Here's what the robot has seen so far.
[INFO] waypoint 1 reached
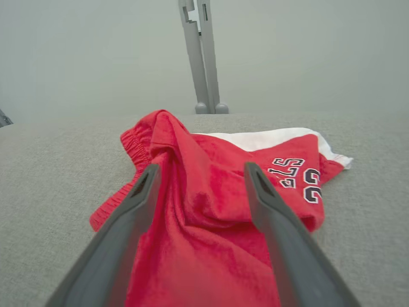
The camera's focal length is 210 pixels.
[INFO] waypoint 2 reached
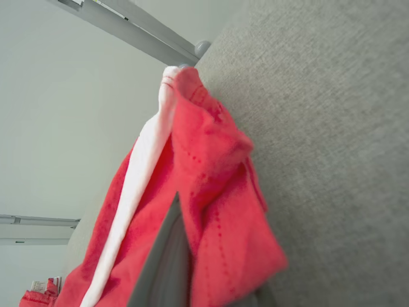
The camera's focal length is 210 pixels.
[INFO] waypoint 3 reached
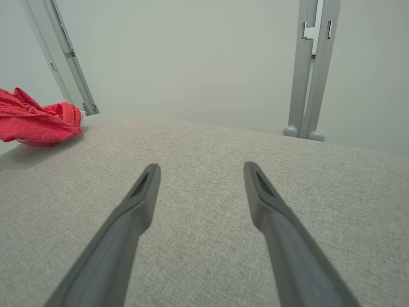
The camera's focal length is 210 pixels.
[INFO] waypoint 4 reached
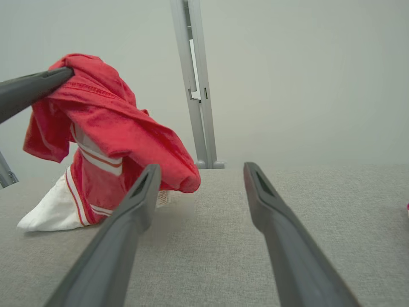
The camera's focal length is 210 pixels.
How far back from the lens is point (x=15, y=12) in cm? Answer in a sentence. The camera sees point (x=15, y=12) at a depth of 66.4 centimetres.
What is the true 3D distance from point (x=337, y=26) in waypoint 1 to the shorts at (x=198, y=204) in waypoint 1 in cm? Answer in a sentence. Measured in 3D, the distance from point (x=337, y=26) in waypoint 1 to the shorts at (x=198, y=204) in waypoint 1 is 53.9 centimetres.
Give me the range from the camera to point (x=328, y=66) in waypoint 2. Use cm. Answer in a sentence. The distance between the lens and point (x=328, y=66) in waypoint 2 is 10.6 centimetres.
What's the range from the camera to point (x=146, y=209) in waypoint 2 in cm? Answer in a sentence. The camera sees point (x=146, y=209) in waypoint 2 at a depth of 14.3 centimetres.
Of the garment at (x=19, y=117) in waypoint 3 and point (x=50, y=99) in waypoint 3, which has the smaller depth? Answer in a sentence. Of the garment at (x=19, y=117) in waypoint 3 and point (x=50, y=99) in waypoint 3, the one in front from the camera's view is the garment at (x=19, y=117) in waypoint 3.
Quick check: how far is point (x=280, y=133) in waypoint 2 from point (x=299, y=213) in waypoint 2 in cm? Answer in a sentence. The segment joining point (x=280, y=133) in waypoint 2 and point (x=299, y=213) in waypoint 2 has a length of 4.2 centimetres.
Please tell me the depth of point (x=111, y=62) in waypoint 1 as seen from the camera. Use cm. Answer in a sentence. The range from the camera to point (x=111, y=62) in waypoint 1 is 66.0 centimetres.
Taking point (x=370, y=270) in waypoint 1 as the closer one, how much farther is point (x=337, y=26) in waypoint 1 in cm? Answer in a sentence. The offset in depth of point (x=337, y=26) in waypoint 1 relative to point (x=370, y=270) in waypoint 1 is 31.4 centimetres.
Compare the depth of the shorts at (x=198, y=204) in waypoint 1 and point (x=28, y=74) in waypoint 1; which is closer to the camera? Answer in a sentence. Between the shorts at (x=198, y=204) in waypoint 1 and point (x=28, y=74) in waypoint 1, the one closer to the camera is the shorts at (x=198, y=204) in waypoint 1.
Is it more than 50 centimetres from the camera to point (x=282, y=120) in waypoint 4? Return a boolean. true
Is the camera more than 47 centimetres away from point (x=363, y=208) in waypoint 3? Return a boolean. false
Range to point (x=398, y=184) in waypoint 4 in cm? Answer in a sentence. From where the picture was taken, point (x=398, y=184) in waypoint 4 is about 34.3 centimetres away.
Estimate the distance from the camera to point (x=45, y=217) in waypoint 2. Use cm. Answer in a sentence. The camera sees point (x=45, y=217) in waypoint 2 at a depth of 98.4 centimetres.
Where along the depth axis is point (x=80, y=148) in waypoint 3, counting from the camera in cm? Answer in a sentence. Point (x=80, y=148) in waypoint 3 is at a depth of 36.6 centimetres.
